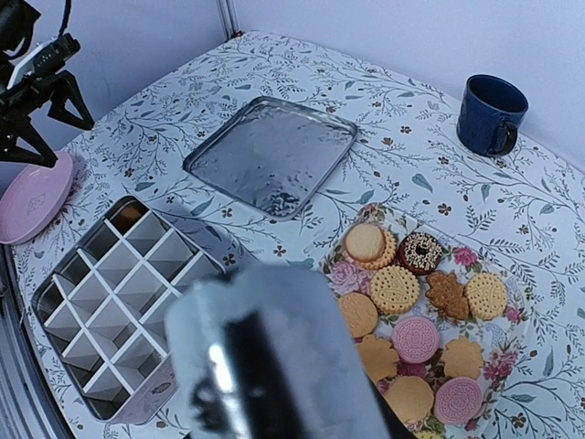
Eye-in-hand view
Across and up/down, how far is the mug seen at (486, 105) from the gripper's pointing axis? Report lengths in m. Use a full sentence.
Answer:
The alignment correction needed for the mug seen at (486, 105) in the gripper's frame is 0.231 meters to the right and 0.078 meters up.
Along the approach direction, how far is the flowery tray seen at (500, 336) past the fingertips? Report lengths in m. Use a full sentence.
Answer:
To be level with the flowery tray seen at (500, 336), the gripper must still advance 0.105 meters.
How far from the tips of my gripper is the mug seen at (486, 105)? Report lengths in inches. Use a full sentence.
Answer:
The mug seen at (486, 105) lies roughly 14.3 inches from the fingertips.
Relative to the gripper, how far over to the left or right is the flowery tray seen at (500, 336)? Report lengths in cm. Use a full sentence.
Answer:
The lateral move that lines the hand up with the flowery tray seen at (500, 336) is 19.8 centimeters to the right.
